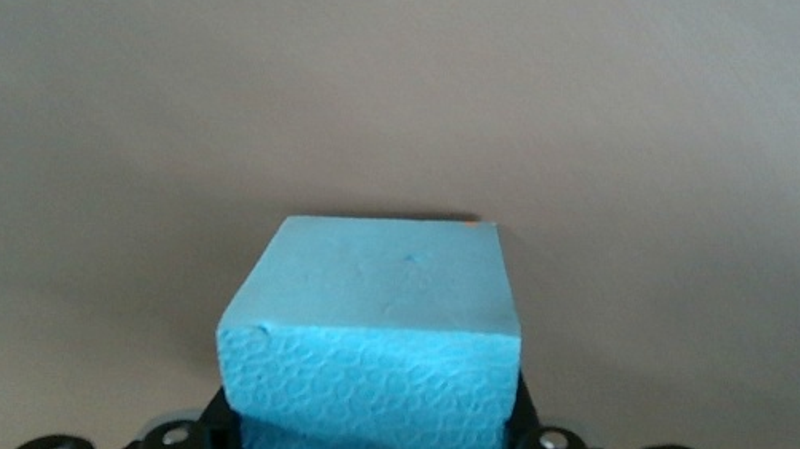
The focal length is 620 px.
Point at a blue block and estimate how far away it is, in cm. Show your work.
Position in the image: (370, 331)
Endpoints: (223, 379), (515, 379)
Apparent span = 515 - 223 = 292 px
Physical span ~ 5.6 cm
Depth = focal length * physical span / apparent span = 620 * 5.6 / 292 = 11.9 cm
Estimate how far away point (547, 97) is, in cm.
16.6
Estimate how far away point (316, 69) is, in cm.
16.6
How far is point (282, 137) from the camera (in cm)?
17.2
